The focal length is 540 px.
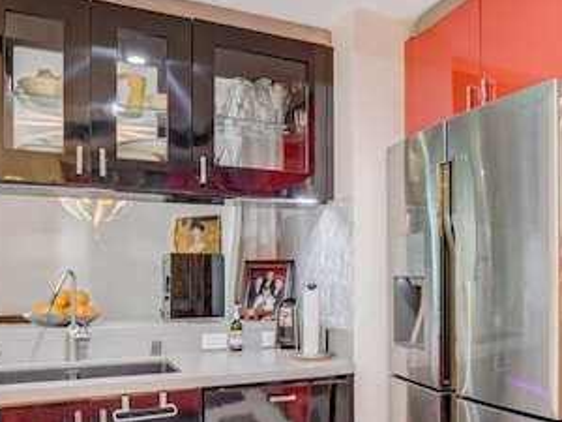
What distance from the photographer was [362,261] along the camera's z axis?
7.74ft

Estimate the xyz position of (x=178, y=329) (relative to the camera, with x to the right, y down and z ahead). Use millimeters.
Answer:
(-488, 584, 2654)

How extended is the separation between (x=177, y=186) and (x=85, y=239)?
1.95 feet

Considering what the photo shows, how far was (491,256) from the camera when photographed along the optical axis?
5.60 ft

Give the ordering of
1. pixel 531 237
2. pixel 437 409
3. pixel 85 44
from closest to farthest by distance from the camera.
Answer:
1. pixel 531 237
2. pixel 437 409
3. pixel 85 44

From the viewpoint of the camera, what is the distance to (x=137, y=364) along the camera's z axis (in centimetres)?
250

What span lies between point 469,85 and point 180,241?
1.55m

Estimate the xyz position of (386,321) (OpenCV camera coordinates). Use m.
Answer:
(0.48, 0.50, 2.36)

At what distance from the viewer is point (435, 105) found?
2.28m

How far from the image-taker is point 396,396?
221cm

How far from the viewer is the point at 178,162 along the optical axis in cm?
238

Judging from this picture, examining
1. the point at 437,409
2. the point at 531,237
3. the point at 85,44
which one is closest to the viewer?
the point at 531,237

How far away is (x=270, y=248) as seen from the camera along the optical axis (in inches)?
117

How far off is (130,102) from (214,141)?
0.37 metres

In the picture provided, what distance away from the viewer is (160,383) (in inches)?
78.5

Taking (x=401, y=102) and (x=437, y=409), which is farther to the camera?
(x=401, y=102)

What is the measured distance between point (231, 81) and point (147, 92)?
379 mm

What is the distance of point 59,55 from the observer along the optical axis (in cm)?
229

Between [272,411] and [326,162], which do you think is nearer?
[272,411]

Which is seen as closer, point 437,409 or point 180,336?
point 437,409

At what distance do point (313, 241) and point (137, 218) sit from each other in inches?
34.1

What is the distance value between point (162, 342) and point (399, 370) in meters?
1.15

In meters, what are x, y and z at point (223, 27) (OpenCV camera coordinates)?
(-0.23, -0.78, 2.50)
